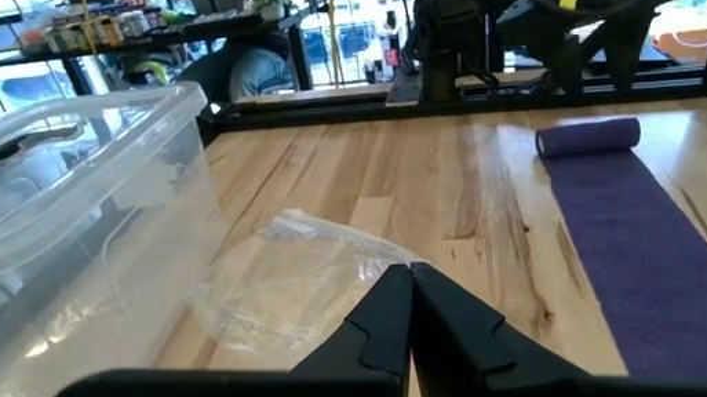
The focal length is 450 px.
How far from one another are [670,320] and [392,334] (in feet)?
1.058

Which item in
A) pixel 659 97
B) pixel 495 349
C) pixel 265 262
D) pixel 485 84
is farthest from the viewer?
pixel 485 84

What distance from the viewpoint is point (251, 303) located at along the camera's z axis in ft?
1.252

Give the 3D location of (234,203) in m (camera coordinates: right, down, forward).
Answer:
(-0.144, 0.006, 0.542)

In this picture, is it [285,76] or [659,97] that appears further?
[285,76]

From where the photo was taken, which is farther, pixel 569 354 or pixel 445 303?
pixel 569 354

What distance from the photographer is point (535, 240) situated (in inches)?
15.53

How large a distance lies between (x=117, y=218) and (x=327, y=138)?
15.28 inches

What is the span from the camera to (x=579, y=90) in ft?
2.013

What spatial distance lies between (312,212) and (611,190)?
308 millimetres

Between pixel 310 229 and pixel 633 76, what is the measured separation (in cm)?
48.4

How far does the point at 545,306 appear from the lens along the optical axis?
13.01 inches

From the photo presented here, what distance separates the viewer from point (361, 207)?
0.487 metres

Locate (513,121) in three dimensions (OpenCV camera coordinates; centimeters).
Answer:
(21.9, -10.5, 61.0)

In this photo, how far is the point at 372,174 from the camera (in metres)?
0.548

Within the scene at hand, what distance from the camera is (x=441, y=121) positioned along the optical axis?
64.5 cm

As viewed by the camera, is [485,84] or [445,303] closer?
[445,303]

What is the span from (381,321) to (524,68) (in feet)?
2.510

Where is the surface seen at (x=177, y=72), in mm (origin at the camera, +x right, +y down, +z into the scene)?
(-1099, -785, 2797)

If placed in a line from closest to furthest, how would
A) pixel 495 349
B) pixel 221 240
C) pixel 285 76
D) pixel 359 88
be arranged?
pixel 495 349, pixel 221 240, pixel 359 88, pixel 285 76

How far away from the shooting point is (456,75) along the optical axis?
0.657m

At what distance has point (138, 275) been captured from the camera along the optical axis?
1.088 ft

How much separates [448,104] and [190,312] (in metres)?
0.458
